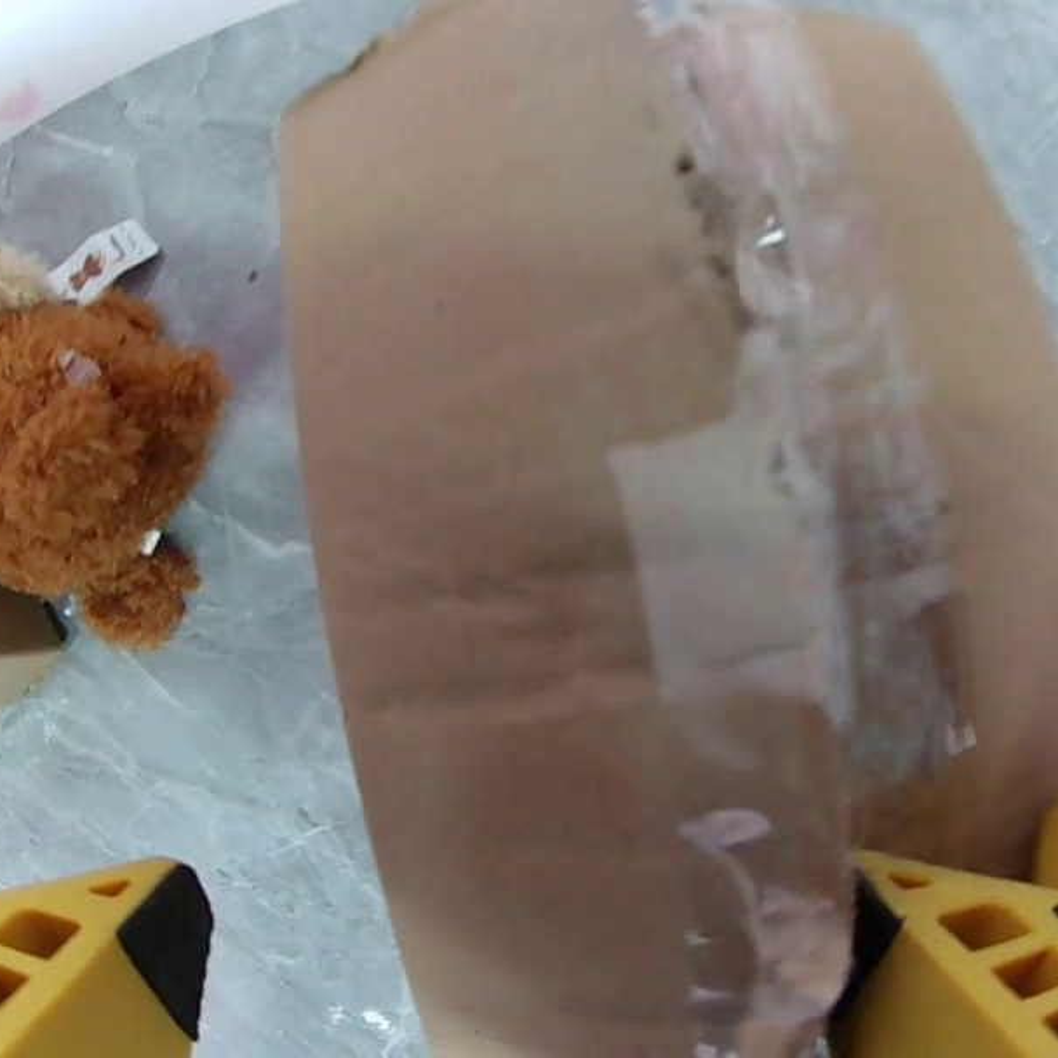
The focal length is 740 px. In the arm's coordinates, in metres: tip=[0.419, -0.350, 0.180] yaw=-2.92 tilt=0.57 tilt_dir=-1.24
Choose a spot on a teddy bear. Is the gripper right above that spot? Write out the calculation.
Teddy bear: at (53, 444)
Going straight down, the gripper lands at: (549, 720)
Offset right in the image ≈ -0.136 m
Offset up in the image ≈ 0.084 m
Image right, in the arm's axes = (cos(yaw), sin(yaw)) = (cos(-2.92), sin(-2.92)) = (-0.976, -0.220)
Image up, in the arm's axes = (-sin(yaw), cos(yaw)) = (0.220, -0.976)
Move = offset right × image right + offset up × image up = -0.136 × (-0.976, -0.220) + 0.084 × (0.220, -0.976) = (0.151, -0.052) m
Target = tip + move = (0.419, -0.350) + (0.151, -0.052) = (0.570, -0.402) m
Length of the move = √(0.151² + (-0.052)²) = 0.160 m
Lined up (within 0.02 m)? 0.160 ≥ 0.02, so no
